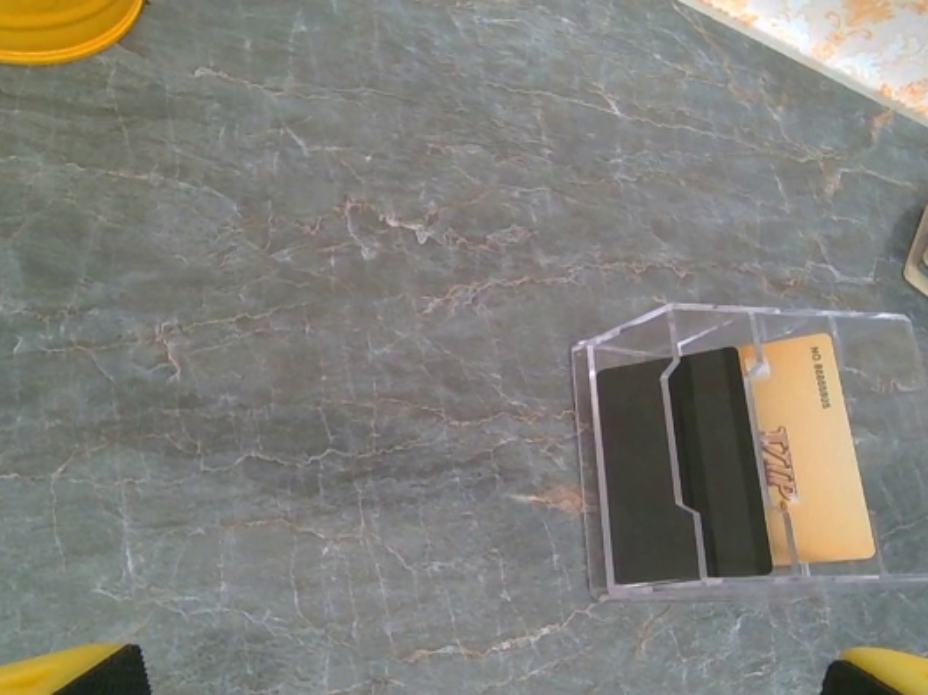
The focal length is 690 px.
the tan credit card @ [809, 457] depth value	251 mm.
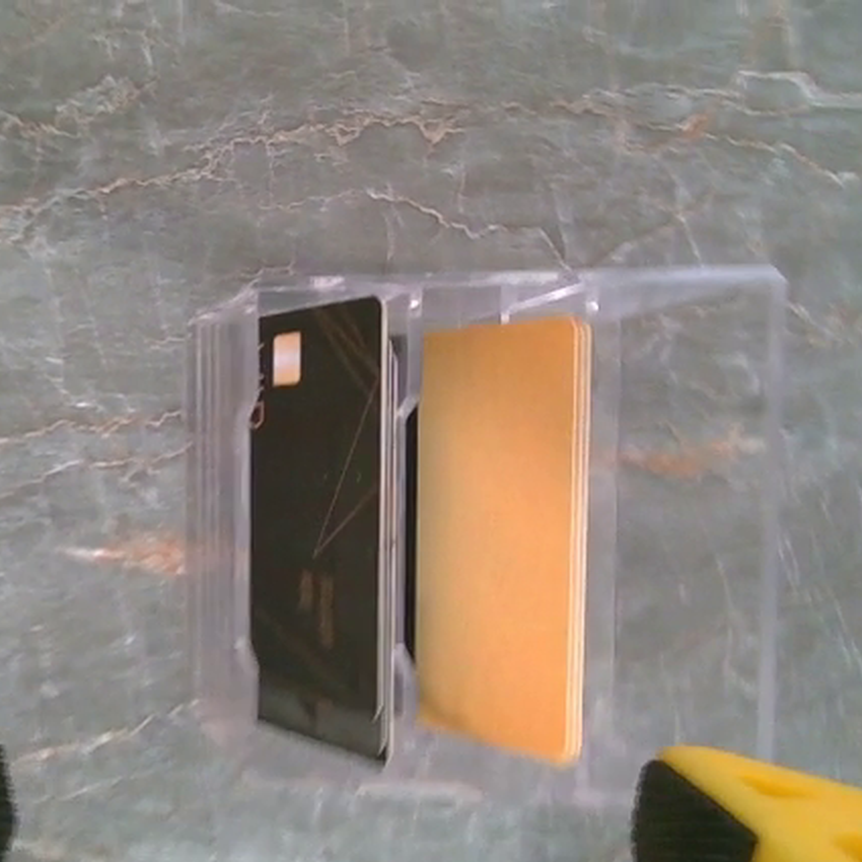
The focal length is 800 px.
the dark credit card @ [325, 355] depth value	170 mm.
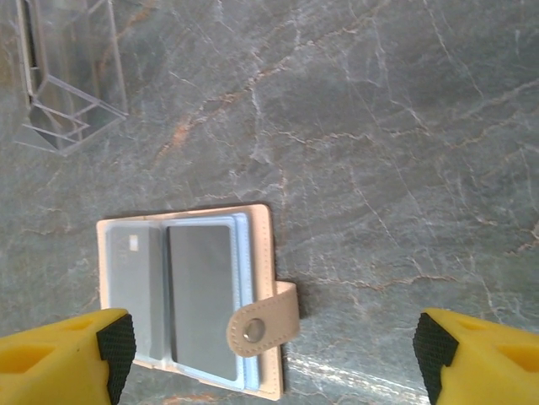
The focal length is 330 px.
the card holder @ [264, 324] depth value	150 mm.
